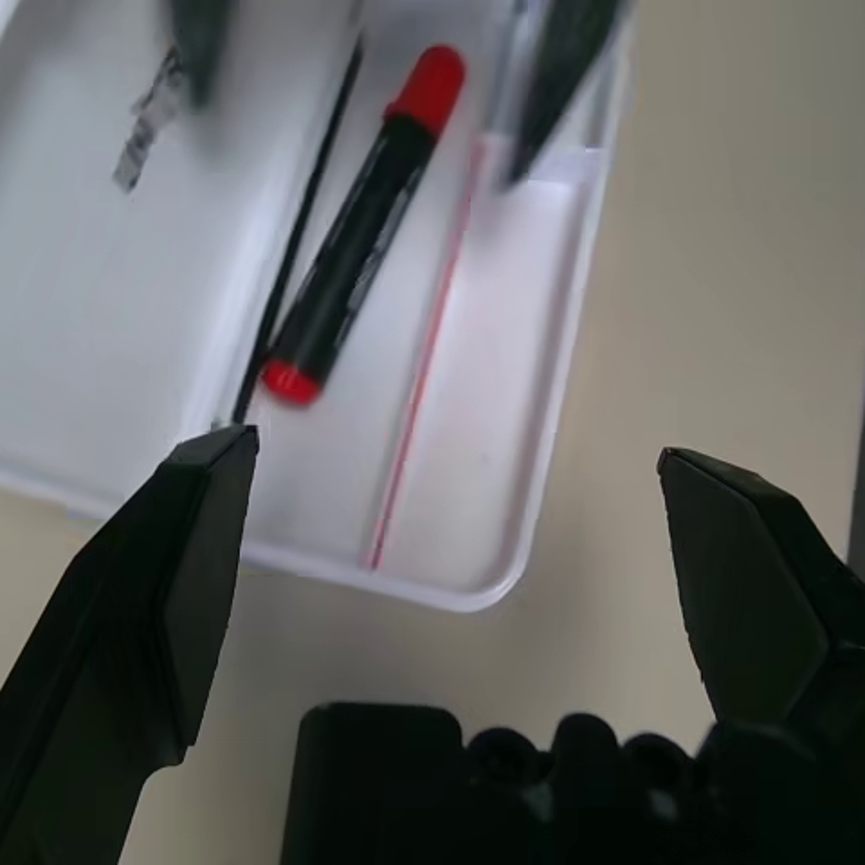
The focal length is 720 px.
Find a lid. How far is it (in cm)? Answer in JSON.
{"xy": [98, 707], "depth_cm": 7.4}
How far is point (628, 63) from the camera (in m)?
0.23
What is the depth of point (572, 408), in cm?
19.5
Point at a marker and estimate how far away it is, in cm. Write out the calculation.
Position in the image: (318, 323)
Endpoints: (341, 212), (393, 237)
Size in pixels = √((393 − 341)² + (237 − 212)²) = 58 px
Physical size ≈ 1.6 cm
Distance from the camera = focal length × physical size / size in pixels = 720 × 1.6 / 58 = 19.9 cm
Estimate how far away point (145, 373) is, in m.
0.17
